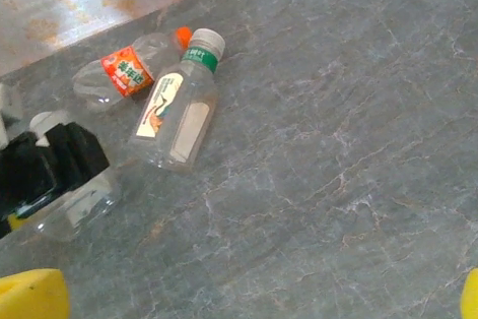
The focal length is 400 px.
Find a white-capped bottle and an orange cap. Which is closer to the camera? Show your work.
White-capped bottle: at (169, 131), depth ≈ 40.2 cm
Orange cap: at (183, 34), depth ≈ 49.2 cm
Comparison: 40.2 < 49.2
Closer: white-capped bottle
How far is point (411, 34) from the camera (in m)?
0.412
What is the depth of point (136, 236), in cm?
41.2
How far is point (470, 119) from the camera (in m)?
0.348
